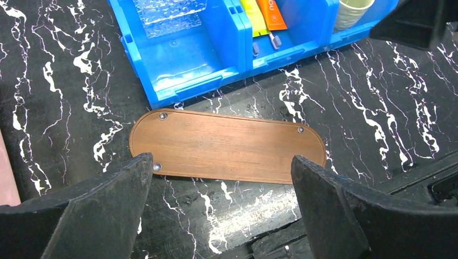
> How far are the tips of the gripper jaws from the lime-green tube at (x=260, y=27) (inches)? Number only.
14.2
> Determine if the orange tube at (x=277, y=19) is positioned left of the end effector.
No
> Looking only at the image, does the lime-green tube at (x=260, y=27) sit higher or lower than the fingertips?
Higher
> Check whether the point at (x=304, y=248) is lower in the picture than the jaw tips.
Yes
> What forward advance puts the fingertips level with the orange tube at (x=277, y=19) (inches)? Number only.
14.4
